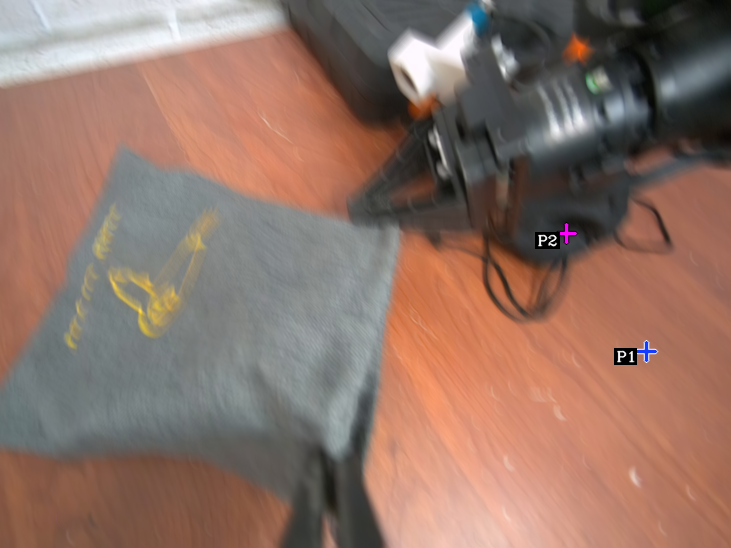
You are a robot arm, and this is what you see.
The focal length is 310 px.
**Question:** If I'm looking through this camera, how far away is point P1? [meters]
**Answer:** 0.284

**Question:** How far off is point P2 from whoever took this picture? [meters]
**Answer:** 0.283

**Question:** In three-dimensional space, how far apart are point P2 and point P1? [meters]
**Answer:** 0.114

